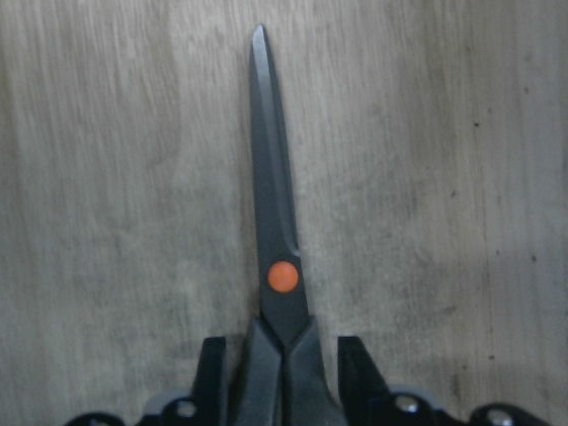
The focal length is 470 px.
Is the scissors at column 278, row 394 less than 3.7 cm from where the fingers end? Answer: Yes
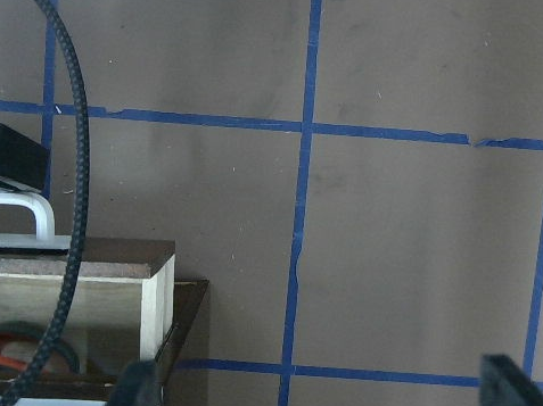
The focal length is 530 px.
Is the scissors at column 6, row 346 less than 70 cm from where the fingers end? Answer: Yes
